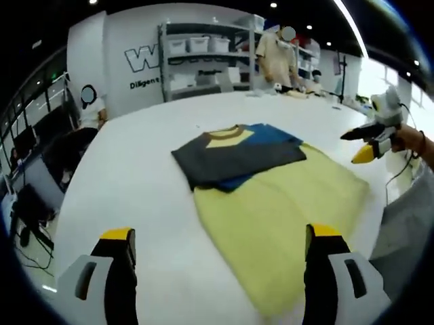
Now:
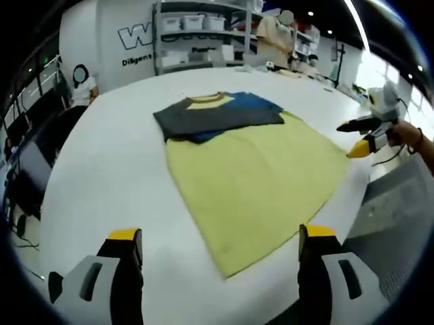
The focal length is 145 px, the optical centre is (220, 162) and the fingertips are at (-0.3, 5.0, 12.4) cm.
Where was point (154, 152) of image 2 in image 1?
[181, 203]
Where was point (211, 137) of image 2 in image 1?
[239, 184]
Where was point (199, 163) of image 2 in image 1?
[232, 217]
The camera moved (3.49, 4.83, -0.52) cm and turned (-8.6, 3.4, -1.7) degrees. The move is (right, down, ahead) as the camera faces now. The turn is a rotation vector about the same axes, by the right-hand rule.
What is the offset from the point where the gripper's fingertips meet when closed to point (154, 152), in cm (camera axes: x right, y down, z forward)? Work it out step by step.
In image 1: (181, 203)
Lens distortion: too large to triangulate
Depth by eye ~ 24.0 cm
Right of the camera ~ -11.8 cm
Down from the camera ~ -1.8 cm
Offset = (right, down, depth) - fingertips = (-11.8, -1.8, 24.0) - (-0.3, 5.0, 12.4) = (-11.5, -6.8, 11.6) cm
Between the fingers? no
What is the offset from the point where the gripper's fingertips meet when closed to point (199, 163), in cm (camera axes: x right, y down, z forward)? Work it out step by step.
In image 1: (232, 217)
Lens distortion: too large to triangulate
Depth by eye ~ 22.2 cm
Right of the camera = (x - centre x) * depth / focal length = (199 - 220) * 22.2 / 145 = -3.2 cm
Down from the camera = (y - centre y) * depth / focal length = (163 - 162) * 22.2 / 145 = 0.2 cm
Offset = (right, down, depth) - fingertips = (-3.2, 0.2, 22.2) - (-0.3, 5.0, 12.4) = (-2.9, -4.8, 9.8) cm
Between the fingers? no
